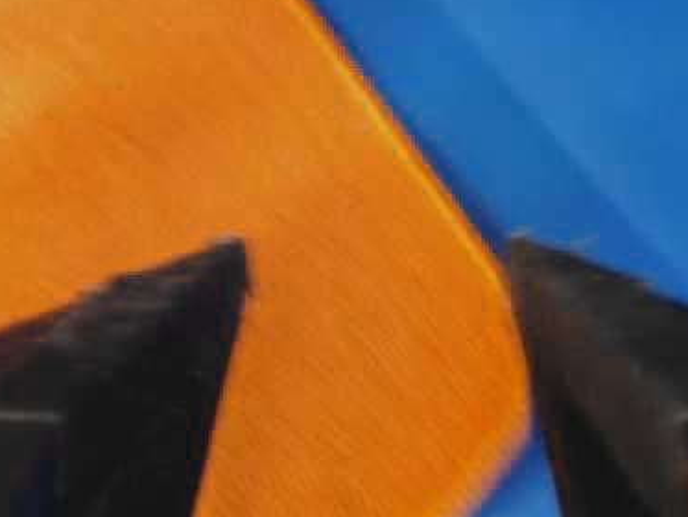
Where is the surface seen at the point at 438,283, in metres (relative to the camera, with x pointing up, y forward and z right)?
(-0.006, 0.283, 0.022)

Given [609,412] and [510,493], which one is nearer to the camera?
[609,412]

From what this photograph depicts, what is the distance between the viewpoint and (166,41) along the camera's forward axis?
312 mm

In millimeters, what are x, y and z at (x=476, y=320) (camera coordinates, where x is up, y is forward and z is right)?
(-14, 279, 31)

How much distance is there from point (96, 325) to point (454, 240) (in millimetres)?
181

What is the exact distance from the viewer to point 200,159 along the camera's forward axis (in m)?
0.301

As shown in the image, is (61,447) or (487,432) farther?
(487,432)

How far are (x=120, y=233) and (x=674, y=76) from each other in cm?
14.1

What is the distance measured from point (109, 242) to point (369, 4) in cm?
9.0

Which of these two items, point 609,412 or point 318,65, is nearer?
point 609,412

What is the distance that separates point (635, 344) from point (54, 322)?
0.053m

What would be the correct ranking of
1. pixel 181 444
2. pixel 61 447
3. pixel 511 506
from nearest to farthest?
pixel 61 447
pixel 181 444
pixel 511 506

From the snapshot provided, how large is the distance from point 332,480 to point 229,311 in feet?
0.457

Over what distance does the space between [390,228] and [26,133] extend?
98 millimetres

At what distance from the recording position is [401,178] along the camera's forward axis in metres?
0.293

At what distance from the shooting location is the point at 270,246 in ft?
0.960

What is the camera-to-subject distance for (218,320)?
136 millimetres

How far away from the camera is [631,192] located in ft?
0.924

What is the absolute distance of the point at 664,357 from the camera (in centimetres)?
9.8

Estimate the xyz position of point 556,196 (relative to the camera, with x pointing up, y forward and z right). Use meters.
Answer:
(0.015, 0.285, 0.051)

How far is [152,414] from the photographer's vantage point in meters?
0.115

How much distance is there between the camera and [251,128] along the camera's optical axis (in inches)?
11.88

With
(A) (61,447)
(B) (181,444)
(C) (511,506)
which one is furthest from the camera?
(C) (511,506)
